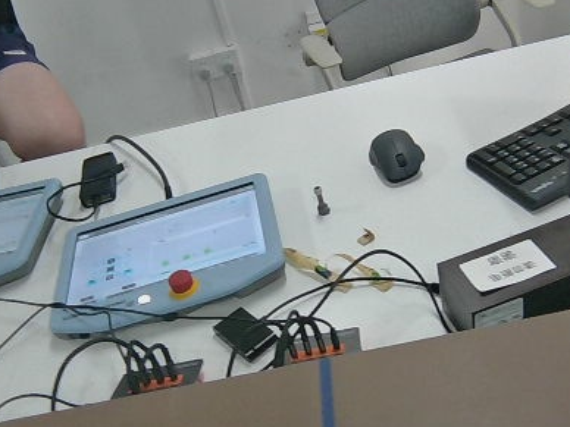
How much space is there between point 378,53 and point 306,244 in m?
1.057

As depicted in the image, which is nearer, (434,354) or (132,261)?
(434,354)

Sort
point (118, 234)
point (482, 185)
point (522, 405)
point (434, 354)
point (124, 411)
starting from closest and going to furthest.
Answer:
point (522, 405), point (434, 354), point (124, 411), point (482, 185), point (118, 234)

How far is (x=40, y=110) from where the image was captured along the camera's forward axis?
1.366m

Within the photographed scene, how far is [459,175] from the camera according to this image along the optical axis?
91.5 cm

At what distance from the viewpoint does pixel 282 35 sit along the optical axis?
2461 millimetres

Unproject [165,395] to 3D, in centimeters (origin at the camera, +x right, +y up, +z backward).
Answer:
(-10.6, -16.1, -59.7)

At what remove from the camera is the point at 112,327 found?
0.813 m

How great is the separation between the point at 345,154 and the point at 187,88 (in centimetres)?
162.8

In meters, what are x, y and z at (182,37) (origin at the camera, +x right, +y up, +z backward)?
(-0.358, 0.619, -2.438)

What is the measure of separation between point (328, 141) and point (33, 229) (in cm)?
46.1

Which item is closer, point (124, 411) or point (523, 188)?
point (124, 411)

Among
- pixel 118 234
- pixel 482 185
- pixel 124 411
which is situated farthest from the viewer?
pixel 118 234

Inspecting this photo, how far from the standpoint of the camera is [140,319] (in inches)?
31.70

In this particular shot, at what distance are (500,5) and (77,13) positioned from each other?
140.0cm

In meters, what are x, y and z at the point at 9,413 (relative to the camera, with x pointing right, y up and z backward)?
(-0.312, -0.227, -0.772)

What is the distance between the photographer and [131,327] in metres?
0.827

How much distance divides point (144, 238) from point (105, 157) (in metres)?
0.289

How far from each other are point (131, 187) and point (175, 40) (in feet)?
4.808

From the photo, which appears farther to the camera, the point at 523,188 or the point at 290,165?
the point at 290,165

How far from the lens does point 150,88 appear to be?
2538mm

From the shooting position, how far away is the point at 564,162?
2.805 feet

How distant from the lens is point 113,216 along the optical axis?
986mm
